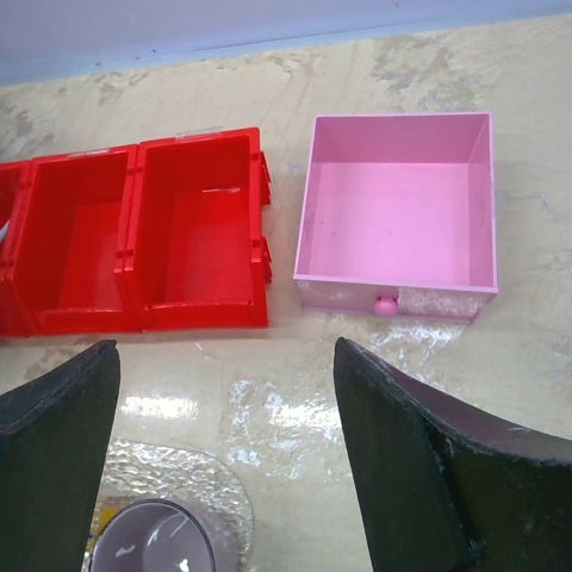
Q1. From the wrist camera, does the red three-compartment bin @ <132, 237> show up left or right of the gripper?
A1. left

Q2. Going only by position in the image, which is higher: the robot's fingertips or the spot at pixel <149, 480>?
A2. the robot's fingertips

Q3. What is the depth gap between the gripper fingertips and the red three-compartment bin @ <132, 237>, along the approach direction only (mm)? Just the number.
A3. 222

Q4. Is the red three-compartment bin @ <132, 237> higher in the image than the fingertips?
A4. yes

